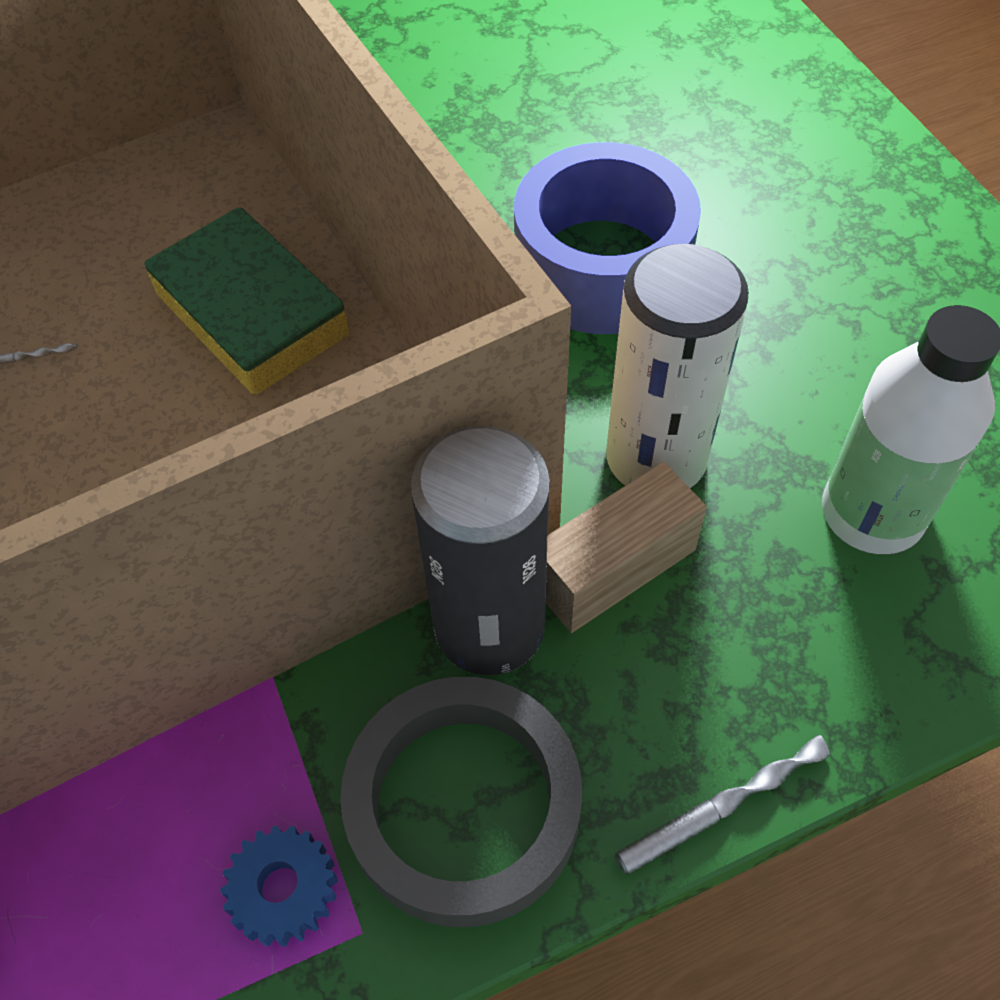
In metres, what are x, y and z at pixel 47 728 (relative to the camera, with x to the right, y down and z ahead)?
(-0.186, 0.094, 0.460)

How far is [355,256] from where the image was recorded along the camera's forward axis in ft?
2.122

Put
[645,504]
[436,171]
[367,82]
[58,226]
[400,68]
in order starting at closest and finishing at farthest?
[436,171]
[367,82]
[645,504]
[58,226]
[400,68]

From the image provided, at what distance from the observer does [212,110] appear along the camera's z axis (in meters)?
0.736

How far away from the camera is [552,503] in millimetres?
537

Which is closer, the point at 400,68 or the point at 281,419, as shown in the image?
the point at 281,419

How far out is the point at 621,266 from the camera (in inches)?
23.44

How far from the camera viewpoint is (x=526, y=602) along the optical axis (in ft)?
1.544

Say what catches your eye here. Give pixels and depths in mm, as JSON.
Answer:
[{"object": "bottle", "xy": [914, 433], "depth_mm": 475}]

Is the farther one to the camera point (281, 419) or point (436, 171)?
point (436, 171)

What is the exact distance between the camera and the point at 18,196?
69.7 cm

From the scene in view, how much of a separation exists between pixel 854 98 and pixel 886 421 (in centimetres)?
34.8

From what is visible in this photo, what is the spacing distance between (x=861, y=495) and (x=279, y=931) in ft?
1.059

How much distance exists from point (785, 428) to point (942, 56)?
55.14 inches

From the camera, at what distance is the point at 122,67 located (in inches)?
26.82

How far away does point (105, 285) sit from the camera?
656 mm

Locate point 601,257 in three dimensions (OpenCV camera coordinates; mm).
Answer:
(54, -130, 599)

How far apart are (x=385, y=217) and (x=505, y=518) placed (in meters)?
0.210
